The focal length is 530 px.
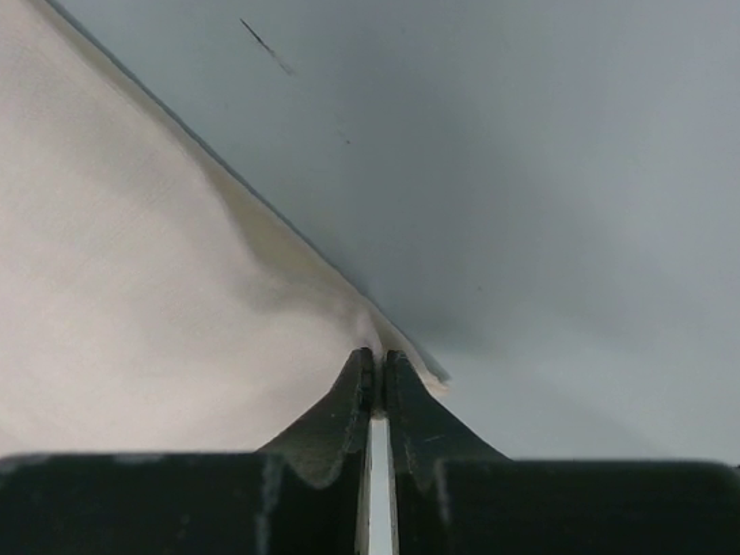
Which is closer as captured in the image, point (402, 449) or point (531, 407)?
point (402, 449)

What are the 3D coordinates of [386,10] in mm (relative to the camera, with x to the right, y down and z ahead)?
(3, -45, 92)

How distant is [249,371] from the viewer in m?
0.181

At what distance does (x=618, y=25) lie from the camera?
8.4 cm

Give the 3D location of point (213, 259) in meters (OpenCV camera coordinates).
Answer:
(-0.042, -0.005, 0.146)

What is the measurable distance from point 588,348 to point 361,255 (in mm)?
63

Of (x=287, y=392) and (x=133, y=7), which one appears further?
(x=287, y=392)

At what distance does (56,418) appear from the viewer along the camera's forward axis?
251mm

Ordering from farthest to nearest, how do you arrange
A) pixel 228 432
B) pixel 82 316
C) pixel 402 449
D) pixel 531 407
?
pixel 228 432, pixel 82 316, pixel 531 407, pixel 402 449

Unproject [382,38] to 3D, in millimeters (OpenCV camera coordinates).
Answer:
(2, -42, 95)

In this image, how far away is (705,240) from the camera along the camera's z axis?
106mm

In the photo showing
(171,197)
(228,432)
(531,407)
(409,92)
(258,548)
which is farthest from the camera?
(228,432)

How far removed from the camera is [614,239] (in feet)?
0.365

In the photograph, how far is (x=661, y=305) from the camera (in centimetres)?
12.0

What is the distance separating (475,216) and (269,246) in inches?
2.10

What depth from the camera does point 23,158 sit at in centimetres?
13.7

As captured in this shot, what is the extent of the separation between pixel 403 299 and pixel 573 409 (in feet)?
0.208

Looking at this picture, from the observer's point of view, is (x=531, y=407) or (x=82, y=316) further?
(x=82, y=316)

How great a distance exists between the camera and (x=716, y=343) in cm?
12.4

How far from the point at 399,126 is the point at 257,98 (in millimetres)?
30

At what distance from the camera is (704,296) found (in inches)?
4.55

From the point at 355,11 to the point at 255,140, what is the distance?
36 mm

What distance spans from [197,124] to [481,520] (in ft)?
0.353
